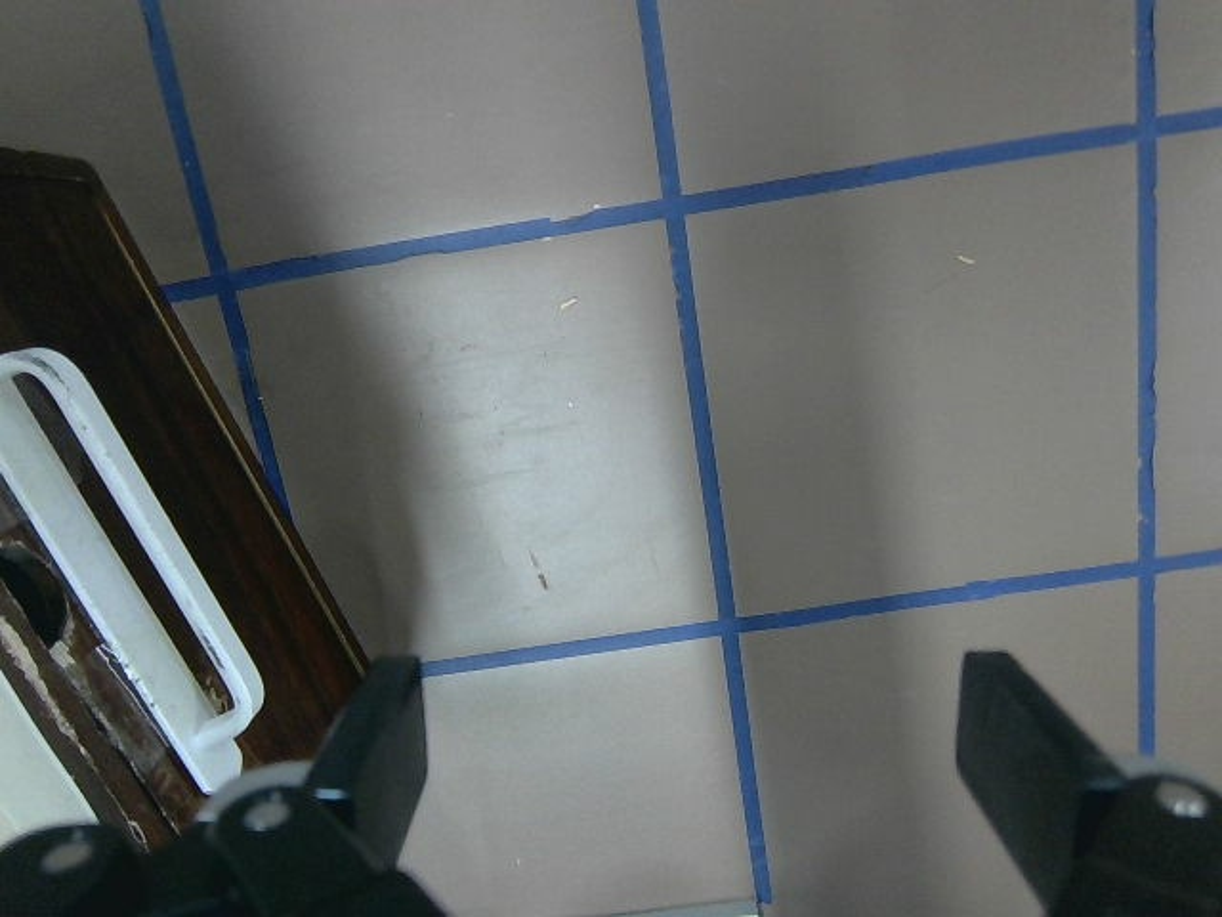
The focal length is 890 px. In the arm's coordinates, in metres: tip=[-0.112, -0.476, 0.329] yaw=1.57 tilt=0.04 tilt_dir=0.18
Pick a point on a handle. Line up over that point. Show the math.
Handle: pixel (201, 736)
Where the gripper would land: (657, 380)
Offset right in the image ~ -0.182 m
Offset up in the image ~ -0.109 m
Image right, in the arm's axes = (cos(yaw), sin(yaw)) = (cos(1.57), sin(1.57)) = (0.001, 1.000)
Image up, in the arm's axes = (-sin(yaw), cos(yaw)) = (-1.000, 0.001)
Move = offset right * image right + offset up * image up = -0.182 * (0.001, 1.000) + (-0.109) * (-1.000, 0.001) = (0.109, -0.182) m
New position = tip + move = (-0.112, -0.476) + (0.109, -0.182) = (-0.003, -0.658) m
Length of the move = sqrt(0.109**2 + (-0.182)**2) = 0.212 m
Already lined up (within 0.02 m)? 0.212 >= 0.02, so no
